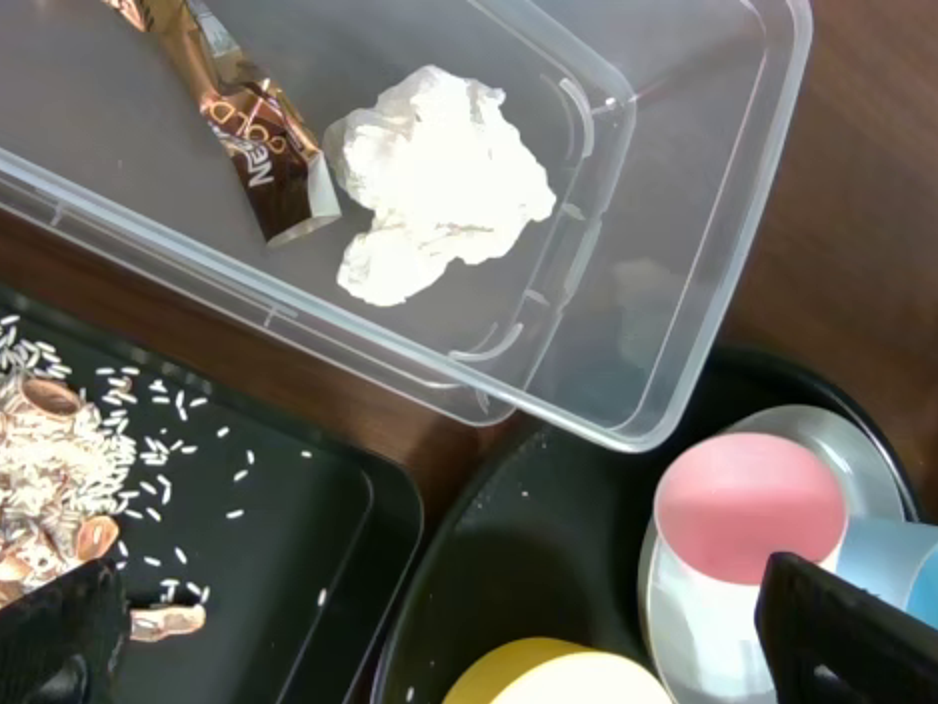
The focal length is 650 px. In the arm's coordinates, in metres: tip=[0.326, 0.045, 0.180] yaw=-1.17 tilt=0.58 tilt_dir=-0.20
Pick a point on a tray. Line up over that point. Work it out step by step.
Tray: pixel (323, 539)
Spot straight below the gripper: (285, 444)
Offset right in the image ≈ 0.017 m
Offset up in the image ≈ -0.042 m
Image right, in the arm's axes = (cos(yaw), sin(yaw)) = (cos(-1.17), sin(-1.17)) = (0.390, -0.921)
Image up, in the arm's axes = (-sin(yaw), cos(yaw)) = (0.921, 0.390)
Move = offset right · image right + offset up · image up = 0.017 · (0.390, -0.921) + (-0.042) · (0.921, 0.390) = (-0.032, -0.032) m
New position = tip + move = (0.326, 0.045) + (-0.032, -0.032) = (0.294, 0.013) m
Distance to move = √((-0.032)² + (-0.032)²) = 0.045 m
Lined up before the move (within 0.02 m)? 0.045 ≥ 0.02, so no
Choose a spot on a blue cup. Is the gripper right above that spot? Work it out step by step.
Blue cup: pixel (933, 569)
Spot straight below the gripper: (285, 444)
Offset right in the image ≈ 0.307 m
Offset up in the image ≈ -0.064 m
Image right, in the arm's axes = (cos(yaw), sin(yaw)) = (cos(-1.17), sin(-1.17)) = (0.390, -0.921)
Image up, in the arm's axes = (-sin(yaw), cos(yaw)) = (0.921, 0.390)
Move = offset right · image right + offset up · image up = 0.307 · (0.390, -0.921) + (-0.064) · (0.921, 0.390) = (0.061, -0.308) m
New position = tip + move = (0.326, 0.045) + (0.061, -0.308) = (0.387, -0.263) m
Distance to move = √(0.061² + (-0.308)²) = 0.314 m
Lined up (within 0.02 m)? 0.314 ≥ 0.02, so no
